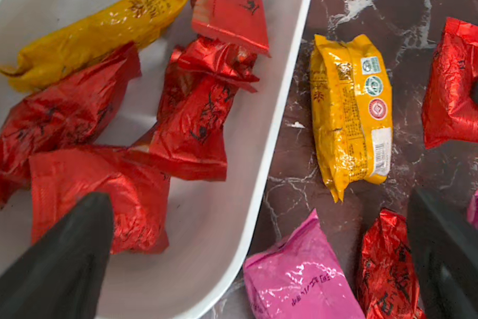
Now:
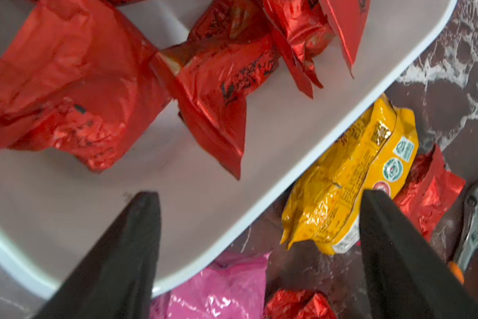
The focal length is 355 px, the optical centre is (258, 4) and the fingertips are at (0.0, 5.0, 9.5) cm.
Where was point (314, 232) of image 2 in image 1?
[349, 174]
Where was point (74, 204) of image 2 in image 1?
[168, 283]
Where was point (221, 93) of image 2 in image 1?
[193, 138]
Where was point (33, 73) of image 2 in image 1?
[57, 217]
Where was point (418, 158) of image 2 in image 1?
[399, 60]
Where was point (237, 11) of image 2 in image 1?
[181, 78]
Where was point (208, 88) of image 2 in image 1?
[177, 143]
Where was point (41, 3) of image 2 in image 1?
[33, 177]
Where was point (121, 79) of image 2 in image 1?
[110, 181]
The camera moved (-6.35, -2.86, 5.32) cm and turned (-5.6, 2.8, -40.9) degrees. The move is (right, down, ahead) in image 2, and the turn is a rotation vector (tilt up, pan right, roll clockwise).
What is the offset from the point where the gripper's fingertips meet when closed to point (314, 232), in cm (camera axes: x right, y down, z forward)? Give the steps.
Match in image 1: (349, 174)
Lens distortion: small, but non-square pixels can throw off triangulation
Depth ≈ 21.7 cm
Right of the camera ≈ 3.4 cm
Down from the camera ≈ 13.1 cm
From the fingertips = (right, down, depth) - fingertips = (3.4, 13.1, 21.7) - (0.0, 5.0, 9.5) = (3.4, 8.1, 12.2) cm
If I closed now, would that point be between the fingertips? no
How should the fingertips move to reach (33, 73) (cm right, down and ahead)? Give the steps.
Match in image 1: (57, 217)
Lens distortion: small, but non-square pixels can throw off triangulation
Depth ≈ 10.5 cm
Right of the camera = (x - centre x) · depth / focal length = (33 - 258) · 10.5 / 355 = -6.7 cm
Down from the camera = (y - centre y) · depth / focal length = (73 - 4) · 10.5 / 355 = 2.0 cm
From the fingertips = (right, down, depth) - fingertips = (-6.7, 2.0, 10.5) - (0.0, 5.0, 9.5) = (-6.7, -3.0, 1.0) cm
If I closed now, would that point be between the fingertips? no
